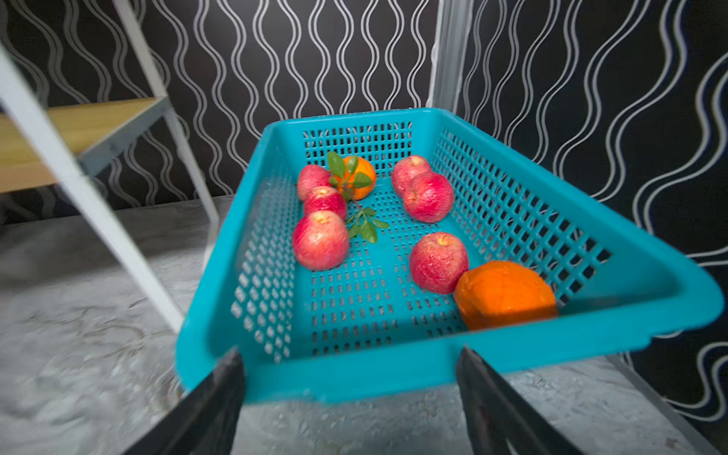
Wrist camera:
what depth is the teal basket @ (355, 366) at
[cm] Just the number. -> 10.5
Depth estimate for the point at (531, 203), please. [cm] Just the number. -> 20.1
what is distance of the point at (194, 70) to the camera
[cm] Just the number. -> 39.2
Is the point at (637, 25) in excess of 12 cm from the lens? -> Yes.
